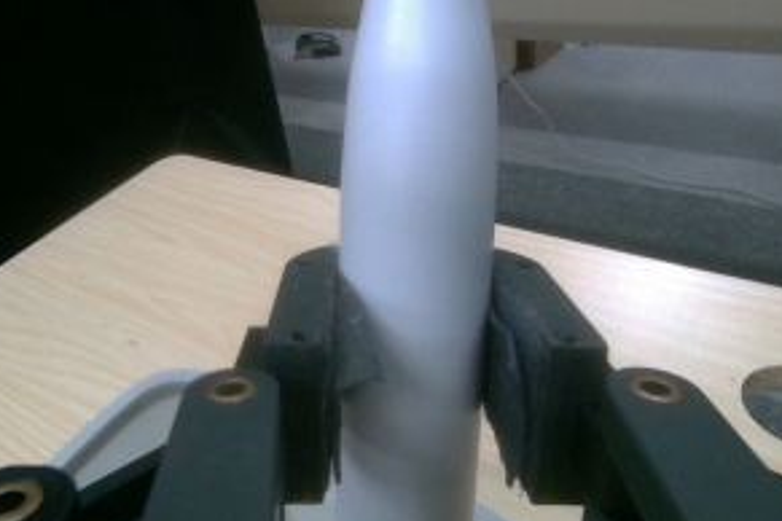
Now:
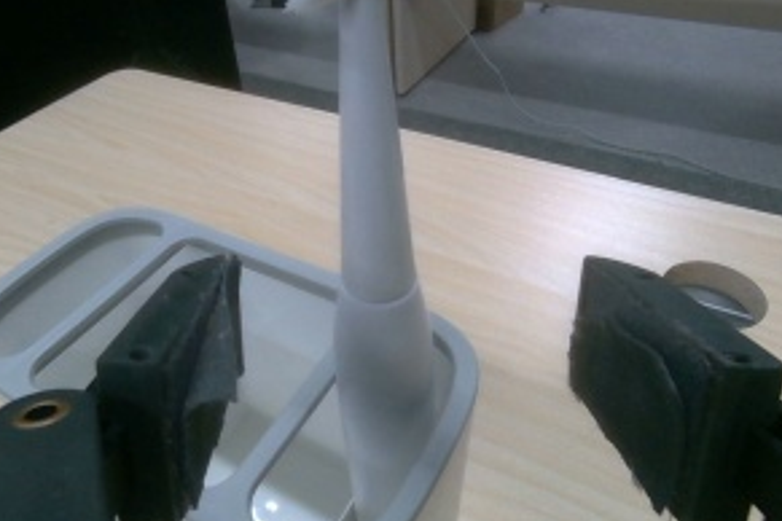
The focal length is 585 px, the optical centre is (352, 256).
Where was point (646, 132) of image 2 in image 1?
[702, 166]
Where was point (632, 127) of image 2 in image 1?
[687, 161]
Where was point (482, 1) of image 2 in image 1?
[522, 43]
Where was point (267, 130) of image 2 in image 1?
[313, 219]
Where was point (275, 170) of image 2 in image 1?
hidden
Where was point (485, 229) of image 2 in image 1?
hidden
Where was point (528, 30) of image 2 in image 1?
[569, 66]
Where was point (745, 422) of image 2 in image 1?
on the gripper
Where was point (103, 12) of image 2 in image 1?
[153, 83]
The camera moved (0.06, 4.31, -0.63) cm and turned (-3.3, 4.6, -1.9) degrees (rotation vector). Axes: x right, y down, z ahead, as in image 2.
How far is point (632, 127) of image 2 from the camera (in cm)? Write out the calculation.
Same point in image 1: (687, 161)
Lens distortion: small
Corrected for the turn = (687, 161) rotated by (3.3, -4.6, 1.9) degrees = (634, 141)
Disparity in y = 141 - 127 = 14 px
Pixels from centre = 141 - 256 = -115 px
Depth = (focal length · move down - pixels from centre · move ahead) / disparity = (585 · 4.31 - (-115) · (-0.63)) / 14 = (2521.35 - 72.45) / 14 = 2448.9 / 14 = 174.9 cm
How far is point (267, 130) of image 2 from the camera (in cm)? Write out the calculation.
Same point in image 1: (313, 219)
Lens distortion: small
Corrected for the turn = (313, 219) rotated by (3.3, -4.6, 1.9) degrees = (267, 182)
Disparity in y = 182 - 130 = 52 px
Pixels from centre = 182 - 256 = -74 px
Depth = (focal length · move down - pixels from centre · move ahead) / disparity = (585 · 4.31 - (-74) · (-0.63)) / 52 = (2521.35 - 46.62) / 52 = 2474.73 / 52 = 47.6 cm
